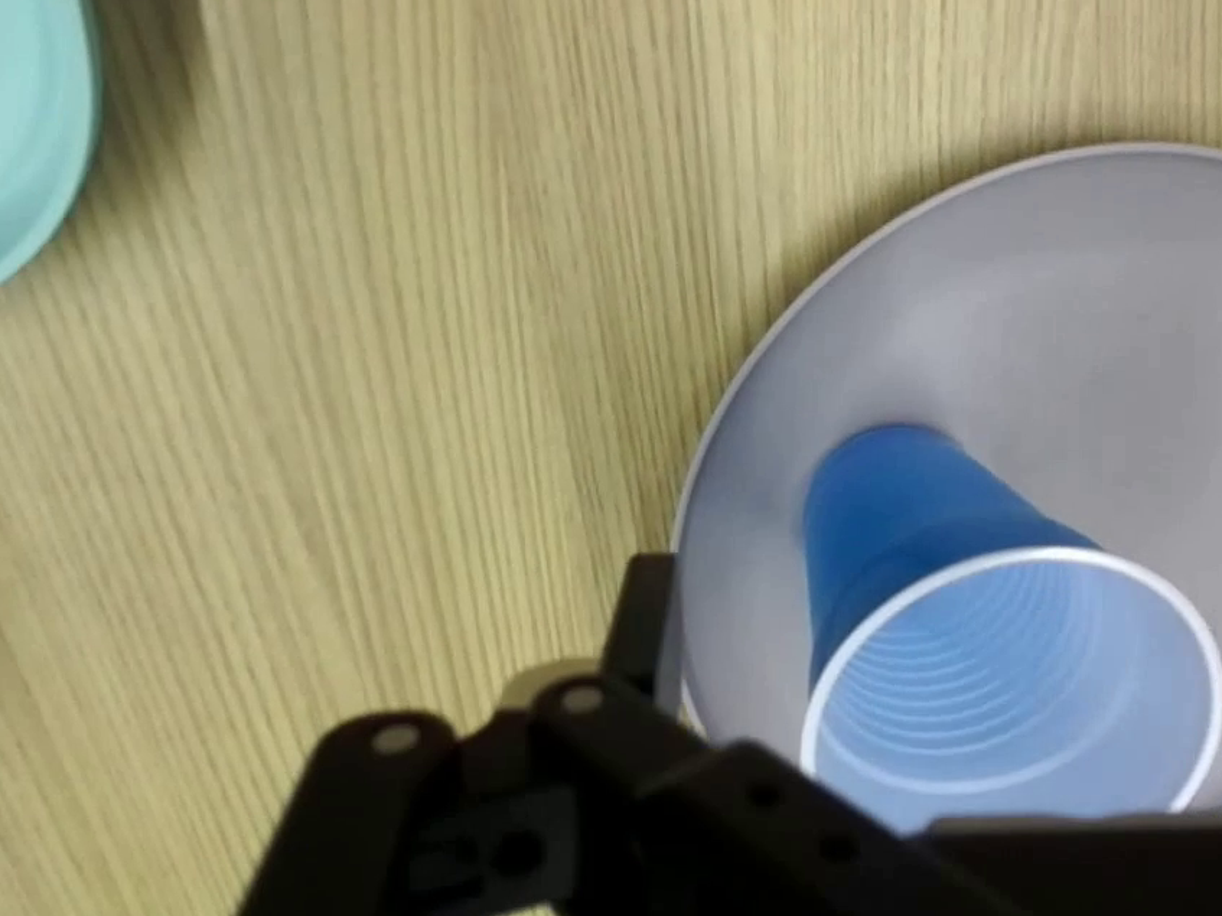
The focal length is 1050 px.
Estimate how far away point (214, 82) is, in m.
0.26
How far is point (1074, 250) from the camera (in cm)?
30.8
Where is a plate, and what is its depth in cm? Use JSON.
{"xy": [1131, 312], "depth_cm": 32.0}
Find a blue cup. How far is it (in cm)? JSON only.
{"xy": [1016, 672], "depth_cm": 27.3}
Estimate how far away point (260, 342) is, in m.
0.28
